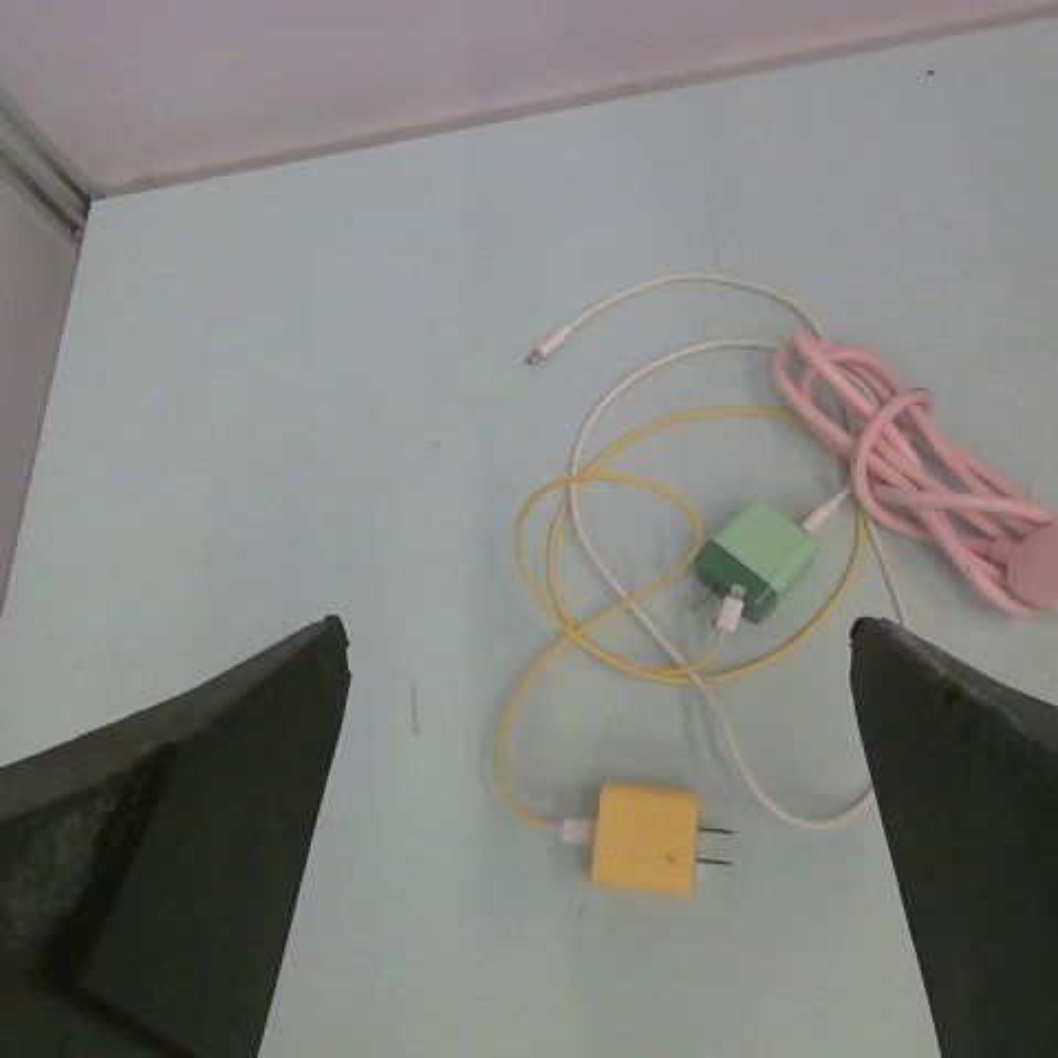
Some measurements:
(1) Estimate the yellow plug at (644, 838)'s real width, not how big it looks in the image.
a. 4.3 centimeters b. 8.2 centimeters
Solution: a.
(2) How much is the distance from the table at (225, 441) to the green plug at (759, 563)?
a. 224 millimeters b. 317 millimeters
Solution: b.
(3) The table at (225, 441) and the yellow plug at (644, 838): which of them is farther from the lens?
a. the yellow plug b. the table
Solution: b.
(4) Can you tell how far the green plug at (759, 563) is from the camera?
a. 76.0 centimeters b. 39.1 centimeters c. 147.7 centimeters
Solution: b.
